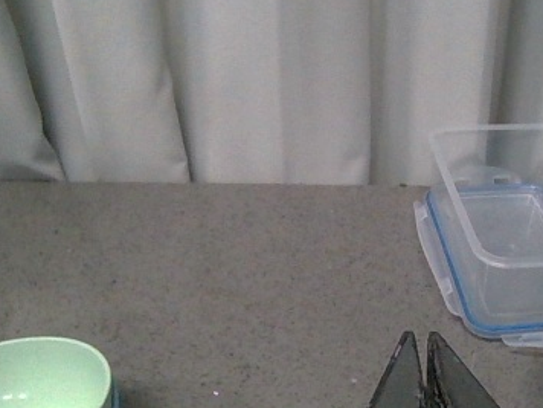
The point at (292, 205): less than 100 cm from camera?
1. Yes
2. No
1. Yes
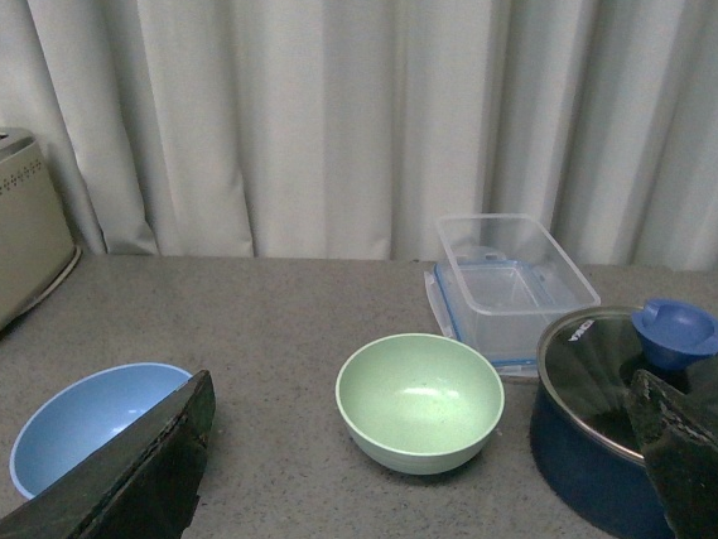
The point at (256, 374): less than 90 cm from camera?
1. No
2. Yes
2. Yes
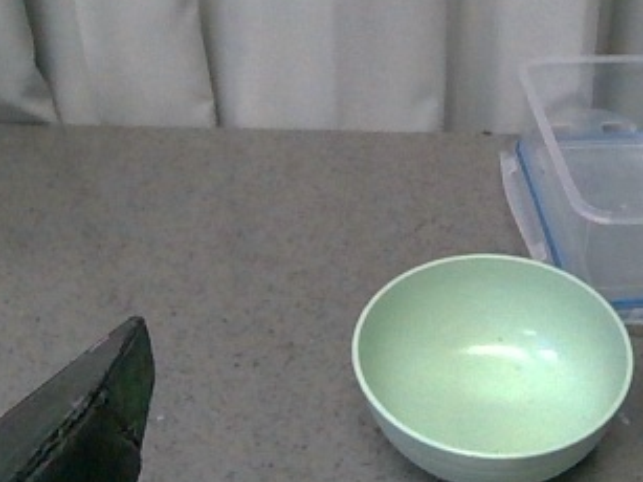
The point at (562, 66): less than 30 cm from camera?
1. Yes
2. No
2. No
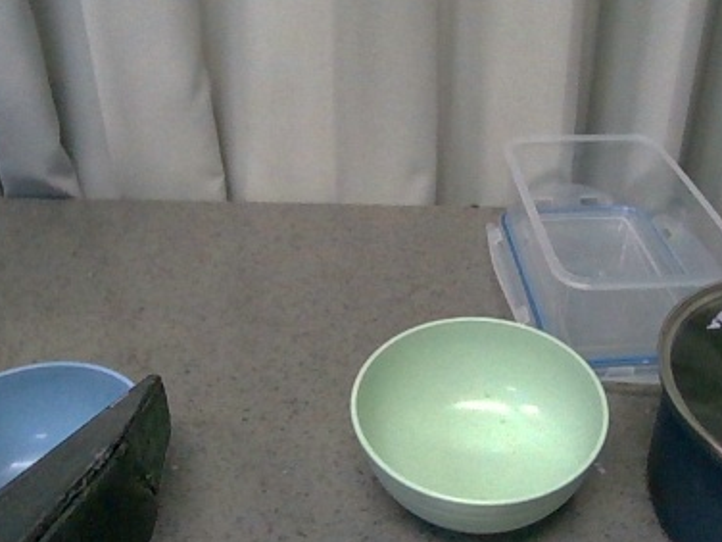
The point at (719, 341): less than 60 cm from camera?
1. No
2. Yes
2. Yes
